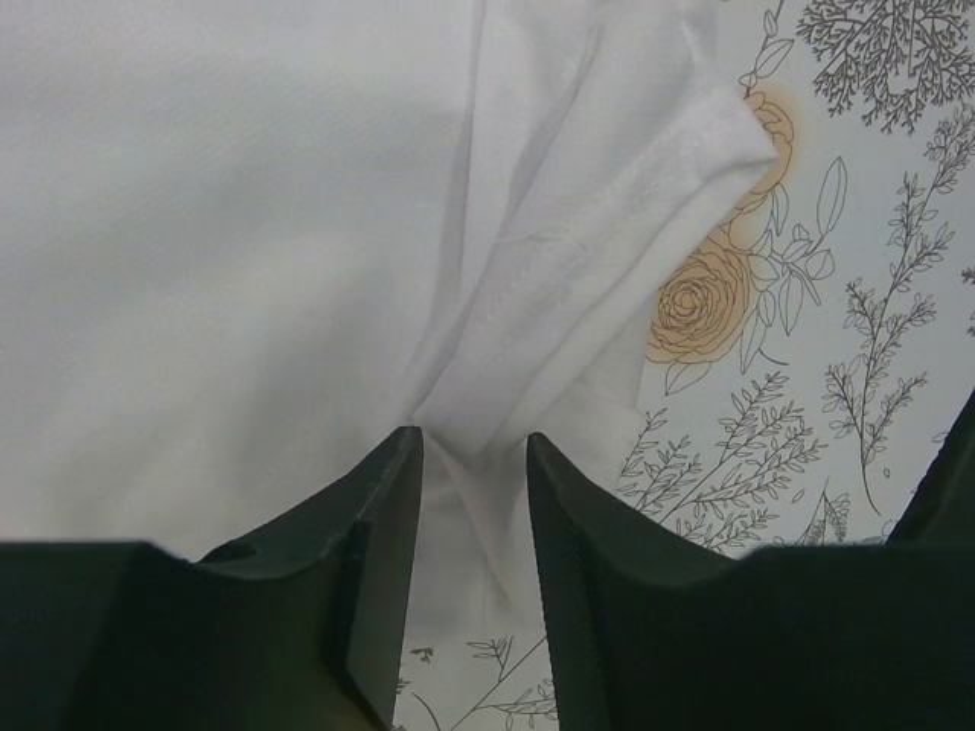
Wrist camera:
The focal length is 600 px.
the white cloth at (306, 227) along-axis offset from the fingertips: 1.4 inches
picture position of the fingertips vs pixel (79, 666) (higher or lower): higher
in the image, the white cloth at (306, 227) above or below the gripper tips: above
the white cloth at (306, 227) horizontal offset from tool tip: left by 1.5 inches
